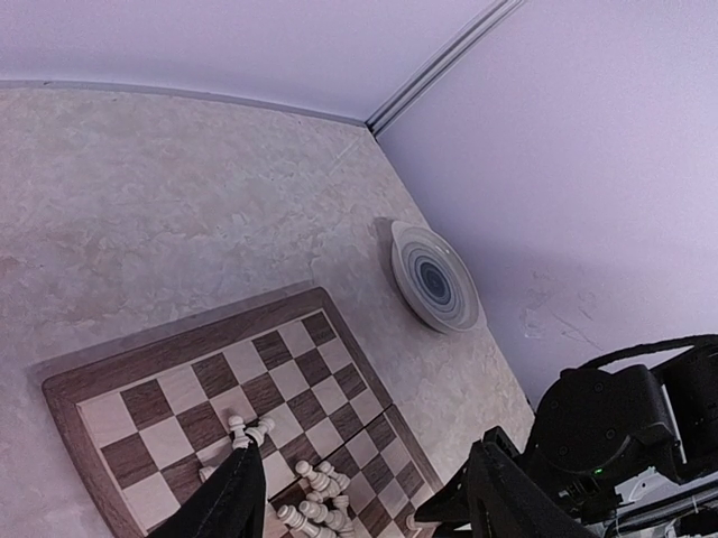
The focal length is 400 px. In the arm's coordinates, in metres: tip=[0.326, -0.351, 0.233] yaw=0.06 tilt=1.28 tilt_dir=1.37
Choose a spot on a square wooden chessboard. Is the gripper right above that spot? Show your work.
Square wooden chessboard: pixel (140, 415)
Where the gripper would land: (161, 505)
Gap right in the picture ~ -0.032 m
Gap up in the picture ~ 0.055 m
Picture right, in the arm's axes = (cos(yaw), sin(yaw)) = (cos(0.06), sin(0.06)) = (0.998, 0.060)
Picture up, in the arm's axes = (-sin(yaw), cos(yaw)) = (-0.060, 0.998)
Move = gap right * picture right + gap up * picture up = -0.032 * (0.998, 0.060) + 0.055 * (-0.060, 0.998) = (-0.035, 0.053) m
Goal = tip + move = (0.326, -0.351) + (-0.035, 0.053) = (0.291, -0.298) m
Distance to move = sqrt((-0.035)**2 + 0.053**2) = 0.064 m
Lined up (within 0.02 m)? 0.064 >= 0.02, so no
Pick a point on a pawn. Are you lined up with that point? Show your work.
Pawn: pixel (325, 465)
Where the gripper would land: (161, 505)
Gap right in the picture ~ 0.117 m
Gap up in the picture ~ 0.051 m
Picture right, in the arm's axes = (cos(yaw), sin(yaw)) = (cos(0.06), sin(0.06)) = (0.998, 0.060)
Picture up, in the arm's axes = (-sin(yaw), cos(yaw)) = (-0.060, 0.998)
Move = gap right * picture right + gap up * picture up = 0.117 * (0.998, 0.060) + 0.051 * (-0.060, 0.998) = (0.114, 0.058) m
Goal = tip + move = (0.326, -0.351) + (0.114, 0.058) = (0.440, -0.293) m
Distance to move = sqrt(0.114**2 + 0.058**2) = 0.128 m
Lined up (within 0.02 m)? 0.128 >= 0.02, so no
